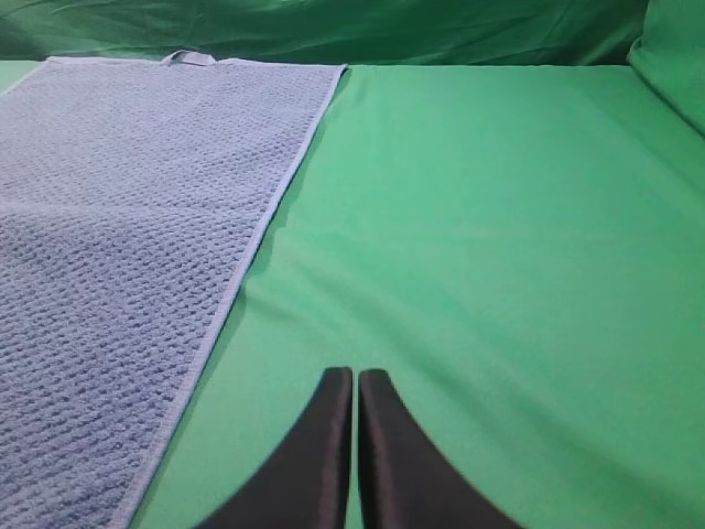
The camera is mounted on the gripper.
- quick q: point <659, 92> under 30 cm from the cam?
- no
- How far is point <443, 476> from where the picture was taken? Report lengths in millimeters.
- 78 mm
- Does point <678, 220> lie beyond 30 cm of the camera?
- yes
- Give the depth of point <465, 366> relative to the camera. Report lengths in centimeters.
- 29.2 cm
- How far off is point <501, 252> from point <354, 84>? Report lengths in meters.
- 0.335 m
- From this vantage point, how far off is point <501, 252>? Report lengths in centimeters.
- 36.7 cm
